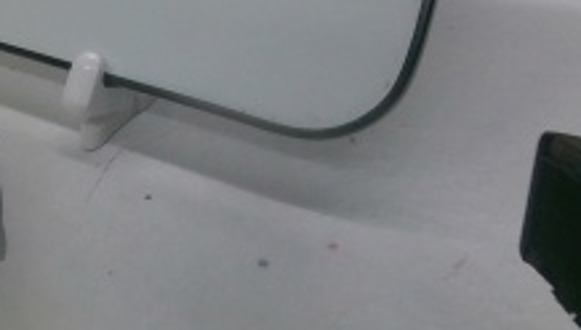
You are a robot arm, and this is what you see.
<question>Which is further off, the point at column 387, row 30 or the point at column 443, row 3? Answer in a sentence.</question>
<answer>Of the point at column 387, row 30 and the point at column 443, row 3, the more distant from the viewpoint is the point at column 443, row 3.</answer>
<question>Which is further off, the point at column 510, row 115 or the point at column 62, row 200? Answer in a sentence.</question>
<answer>Of the point at column 510, row 115 and the point at column 62, row 200, the more distant from the viewpoint is the point at column 510, row 115.</answer>
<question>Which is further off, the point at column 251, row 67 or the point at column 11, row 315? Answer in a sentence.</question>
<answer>Of the point at column 251, row 67 and the point at column 11, row 315, the more distant from the viewpoint is the point at column 251, row 67.</answer>
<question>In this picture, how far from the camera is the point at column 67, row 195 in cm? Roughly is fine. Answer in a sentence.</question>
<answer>The image puts the point at column 67, row 195 at a depth of 19cm.</answer>
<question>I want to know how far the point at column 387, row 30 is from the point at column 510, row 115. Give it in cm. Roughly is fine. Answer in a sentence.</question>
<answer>A straight line from the point at column 387, row 30 to the point at column 510, row 115 would be 8cm long.</answer>
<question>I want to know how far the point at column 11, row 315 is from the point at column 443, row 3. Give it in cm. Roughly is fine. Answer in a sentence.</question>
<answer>The segment joining the point at column 11, row 315 and the point at column 443, row 3 has a length of 23cm.</answer>
